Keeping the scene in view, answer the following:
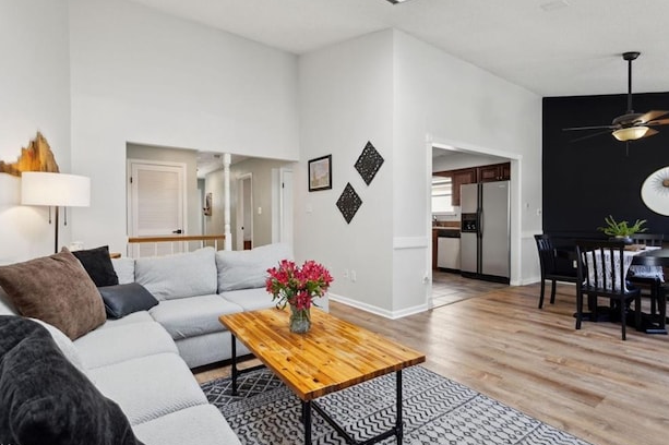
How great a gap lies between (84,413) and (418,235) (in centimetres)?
392

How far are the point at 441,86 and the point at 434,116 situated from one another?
1.36ft

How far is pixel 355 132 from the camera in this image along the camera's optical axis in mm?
4409

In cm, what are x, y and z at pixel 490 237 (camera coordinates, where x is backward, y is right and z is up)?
(-603, 264, -25)

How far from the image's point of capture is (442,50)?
446 centimetres

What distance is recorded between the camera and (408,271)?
4.14 m

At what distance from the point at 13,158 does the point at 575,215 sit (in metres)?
7.02

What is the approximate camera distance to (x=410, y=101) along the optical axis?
13.5 ft

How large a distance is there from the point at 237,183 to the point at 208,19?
14.4ft

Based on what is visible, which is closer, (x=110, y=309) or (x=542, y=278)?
(x=110, y=309)

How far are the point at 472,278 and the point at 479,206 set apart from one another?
4.23 feet

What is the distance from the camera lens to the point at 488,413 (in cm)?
204

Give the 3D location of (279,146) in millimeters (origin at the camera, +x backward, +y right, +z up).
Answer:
(-5166, -799, 1110)

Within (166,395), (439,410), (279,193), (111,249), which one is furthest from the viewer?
(279,193)

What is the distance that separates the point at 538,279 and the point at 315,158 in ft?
14.1

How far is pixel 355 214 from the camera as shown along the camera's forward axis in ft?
14.6

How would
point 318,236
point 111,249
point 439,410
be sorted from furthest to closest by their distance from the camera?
1. point 318,236
2. point 111,249
3. point 439,410

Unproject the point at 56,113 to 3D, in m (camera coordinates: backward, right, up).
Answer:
(-3.23, -2.56, 1.00)

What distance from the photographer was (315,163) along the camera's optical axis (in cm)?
502

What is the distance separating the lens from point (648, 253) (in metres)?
3.43

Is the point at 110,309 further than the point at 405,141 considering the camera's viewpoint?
No

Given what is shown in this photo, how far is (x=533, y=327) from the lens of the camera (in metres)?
3.57

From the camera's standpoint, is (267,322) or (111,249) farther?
(111,249)
